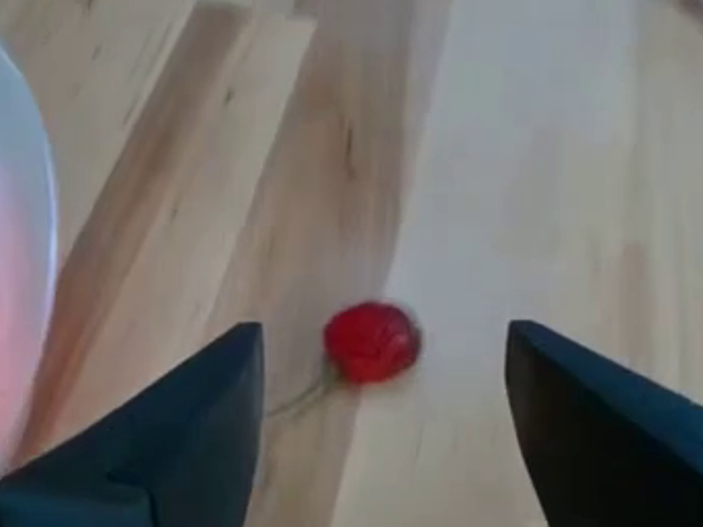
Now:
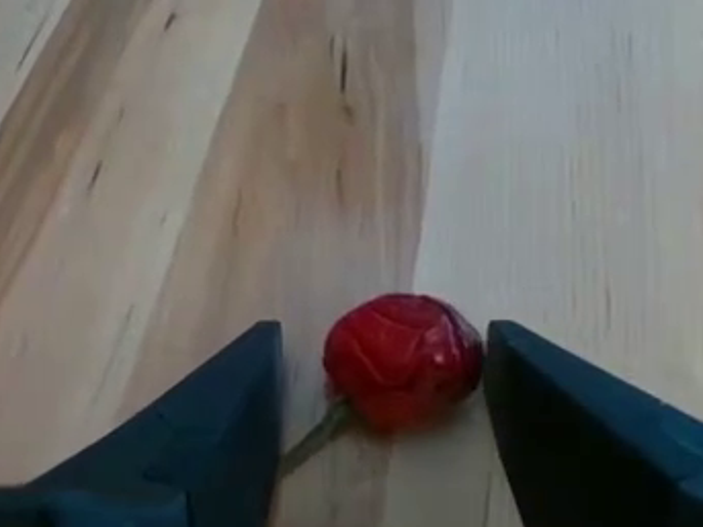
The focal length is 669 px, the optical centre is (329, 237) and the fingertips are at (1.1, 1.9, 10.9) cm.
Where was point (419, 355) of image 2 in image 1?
[383, 337]
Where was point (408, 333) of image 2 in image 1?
[377, 324]
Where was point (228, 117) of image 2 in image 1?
[267, 173]
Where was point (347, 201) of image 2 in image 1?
[346, 236]
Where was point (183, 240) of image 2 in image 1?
[234, 258]
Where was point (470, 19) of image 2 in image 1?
[444, 107]
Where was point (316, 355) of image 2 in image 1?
[319, 336]
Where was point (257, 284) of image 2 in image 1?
[281, 289]
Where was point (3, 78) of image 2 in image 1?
[113, 136]
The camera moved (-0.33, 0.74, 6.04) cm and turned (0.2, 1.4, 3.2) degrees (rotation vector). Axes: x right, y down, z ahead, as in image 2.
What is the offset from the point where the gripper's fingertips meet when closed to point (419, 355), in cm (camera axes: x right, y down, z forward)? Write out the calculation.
In image 1: (383, 337)
Lens distortion: small
Without the rotation = (383, 337) rotated by (-0.2, -1.4, -3.2) degrees = (372, 336)
Disparity in x = 372 - 419 = -47 px
Pixels from centre = 372 - 329 = 43 px
Depth = (focal length × move right - pixels from centre × move ahead) / disparity = (669 × (-0.33) - 43 × 6.04) / (-47) = (-220.77 - 259.72) / (-47) = -480.49 / (-47) = 10.2 cm
Right of the camera = (x - centre x) × depth / focal length = (419 - 329) × 10.2 / 669 = 1.4 cm
Down from the camera = (y - centre y) × depth / focal length = (355 - 237) × 10.2 / 669 = 1.8 cm
Offset = (right, down, depth) - fingertips = (1.4, 1.8, 10.2) - (1.1, 1.9, 10.9) = (0.3, -0.1, -0.7) cm
Is that point where the fingertips would close? yes
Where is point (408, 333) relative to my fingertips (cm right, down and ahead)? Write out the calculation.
In image 1: (377, 324)
Lens distortion: small
Without the rotation = (377, 324) rotated by (-0.2, -1.4, -3.2) degrees = (365, 324)
Disparity in x = 365 - 408 = -43 px
Pixels from centre = 365 - 329 = 36 px
Depth = (focal length × move right - pixels from centre × move ahead) / disparity = (669 × (-0.33) - 36 × 6.04) / (-43) = (-220.77 - 217.44) / (-43) = -438.21 / (-43) = 10.2 cm
Right of the camera = (x - centre x) × depth / focal length = (408 - 329) × 10.2 / 669 = 1.2 cm
Down from the camera = (y - centre y) × depth / focal length = (333 - 237) × 10.2 / 669 = 1.5 cm
Offset = (right, down, depth) - fingertips = (1.2, 1.5, 10.2) - (1.1, 1.9, 10.9) = (0.1, -0.4, -0.7) cm
Is that point where the fingertips would close? yes
